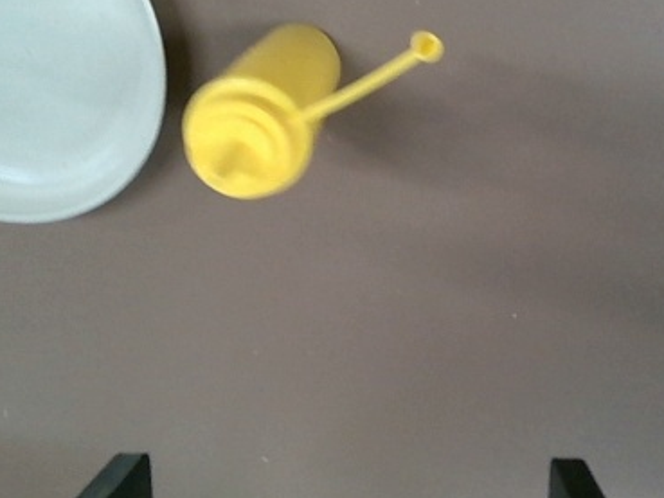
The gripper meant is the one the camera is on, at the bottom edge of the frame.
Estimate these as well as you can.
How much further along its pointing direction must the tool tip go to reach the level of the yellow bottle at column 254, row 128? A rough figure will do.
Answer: Approx. 10 centimetres
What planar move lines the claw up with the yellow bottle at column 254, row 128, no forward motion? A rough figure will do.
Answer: Left by 4 centimetres, up by 8 centimetres
